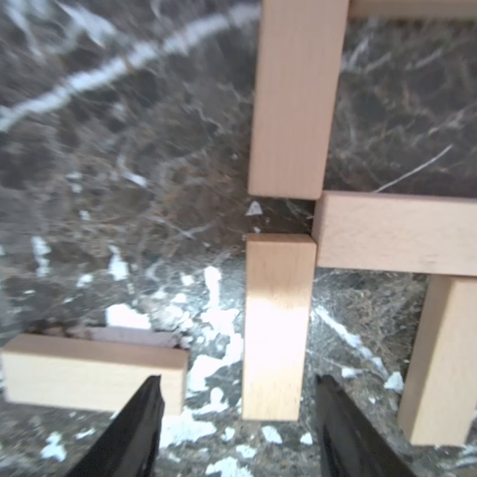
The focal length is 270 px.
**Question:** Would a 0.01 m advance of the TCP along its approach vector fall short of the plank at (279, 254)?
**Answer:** yes

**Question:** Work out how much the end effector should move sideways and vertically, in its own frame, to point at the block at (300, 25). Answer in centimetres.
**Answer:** To line the gripper up with the block at (300, 25) in its own frame, it should move 2.0 cm right and 10.8 cm up.

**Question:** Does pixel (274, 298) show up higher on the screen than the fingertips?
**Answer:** Yes.

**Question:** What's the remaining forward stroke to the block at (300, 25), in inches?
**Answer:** The gripper's remaining advance to be level with the block at (300, 25) is 1.9 in.

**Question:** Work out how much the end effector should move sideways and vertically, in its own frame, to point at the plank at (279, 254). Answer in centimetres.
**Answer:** The in-plane displacement from the gripper axis to the plank at (279, 254) amounts to 1.7 cm right and 3.2 cm up.

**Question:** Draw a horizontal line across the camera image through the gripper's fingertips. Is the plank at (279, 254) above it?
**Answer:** Yes.

